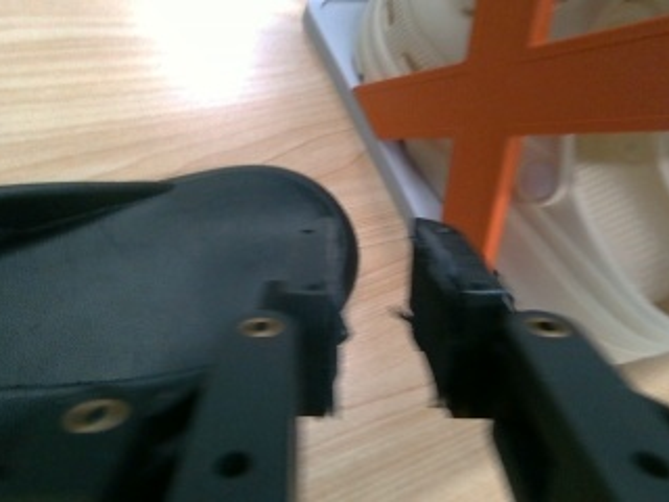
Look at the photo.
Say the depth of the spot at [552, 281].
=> Somewhere near 20.6 cm.
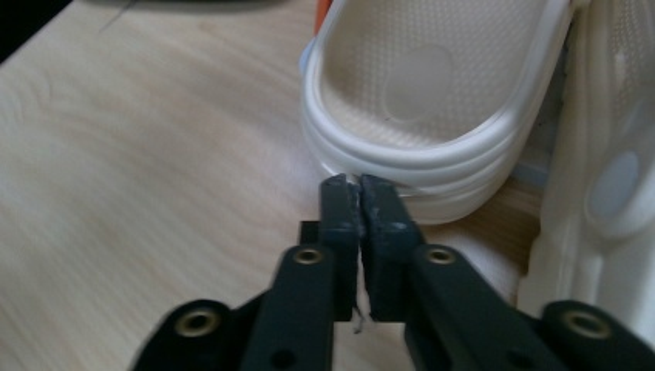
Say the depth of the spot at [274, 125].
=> Somewhere near 19.2 cm.
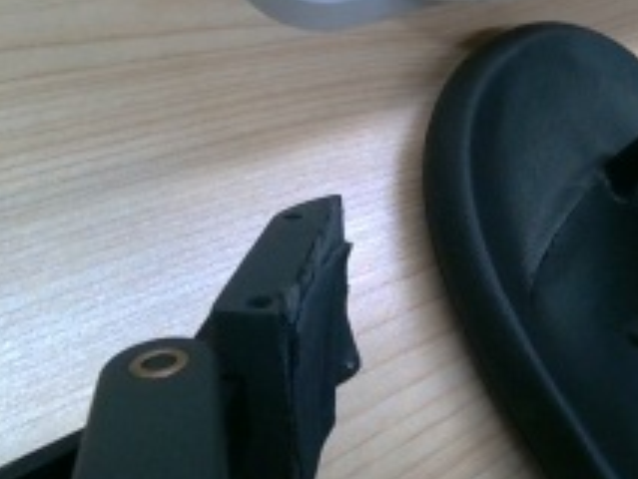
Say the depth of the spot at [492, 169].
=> Somewhere near 17.2 cm.
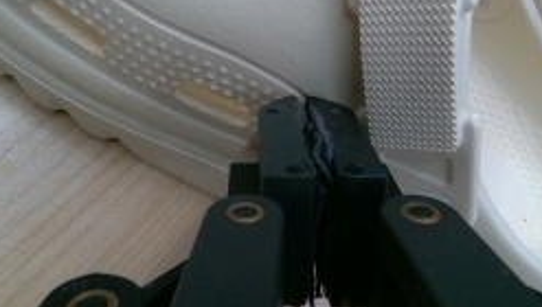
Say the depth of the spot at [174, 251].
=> Somewhere near 13.8 cm.
